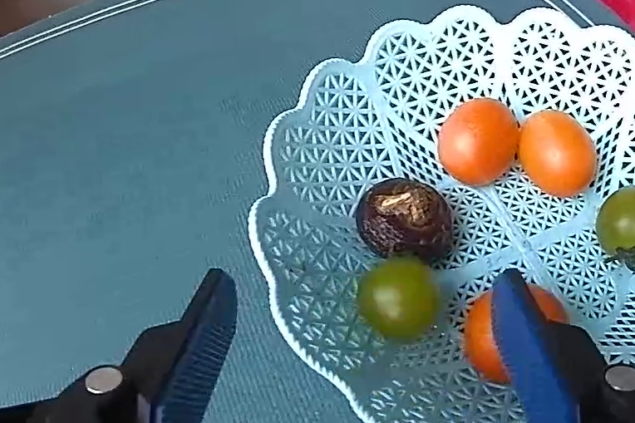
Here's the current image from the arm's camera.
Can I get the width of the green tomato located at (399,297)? 3.0cm
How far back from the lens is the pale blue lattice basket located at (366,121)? 23.9cm
